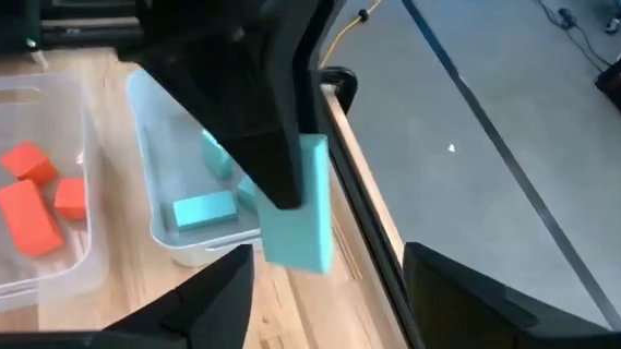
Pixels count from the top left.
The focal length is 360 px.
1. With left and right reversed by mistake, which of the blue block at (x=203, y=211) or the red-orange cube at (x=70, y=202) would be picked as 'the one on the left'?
The blue block.
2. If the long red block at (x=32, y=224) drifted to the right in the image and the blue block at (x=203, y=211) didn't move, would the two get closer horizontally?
Yes.
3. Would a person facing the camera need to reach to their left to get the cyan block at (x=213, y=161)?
No.
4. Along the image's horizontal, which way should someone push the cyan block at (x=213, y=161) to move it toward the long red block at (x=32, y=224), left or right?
Left.
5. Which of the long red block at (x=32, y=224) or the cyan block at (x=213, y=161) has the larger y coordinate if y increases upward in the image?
The cyan block.
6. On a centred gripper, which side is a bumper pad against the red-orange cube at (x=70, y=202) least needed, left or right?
Right.
